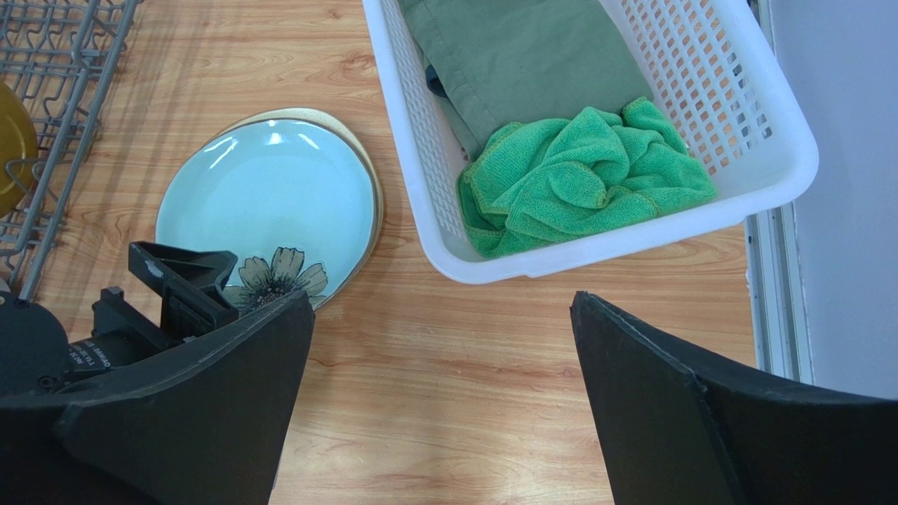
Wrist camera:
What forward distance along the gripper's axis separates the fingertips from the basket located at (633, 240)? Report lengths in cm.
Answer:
10.5 centimeters
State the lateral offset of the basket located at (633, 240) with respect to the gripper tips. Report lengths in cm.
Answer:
right 12.0 centimeters
